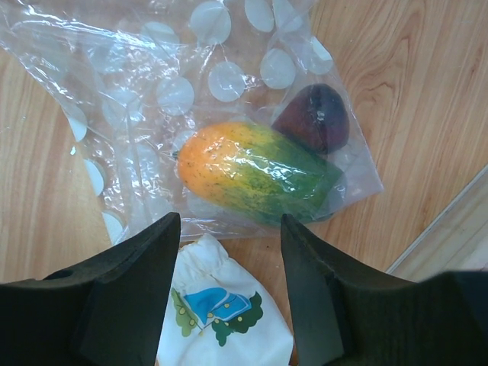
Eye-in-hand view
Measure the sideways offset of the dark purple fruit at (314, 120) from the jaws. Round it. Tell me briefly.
6 cm to the right, more or less.
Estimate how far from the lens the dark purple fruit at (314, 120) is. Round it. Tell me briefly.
It's 20 cm away.
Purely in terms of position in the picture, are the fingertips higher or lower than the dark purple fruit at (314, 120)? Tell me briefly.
In the picture, the fingertips appear lower than the dark purple fruit at (314, 120).
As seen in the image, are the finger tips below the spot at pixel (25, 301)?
No.
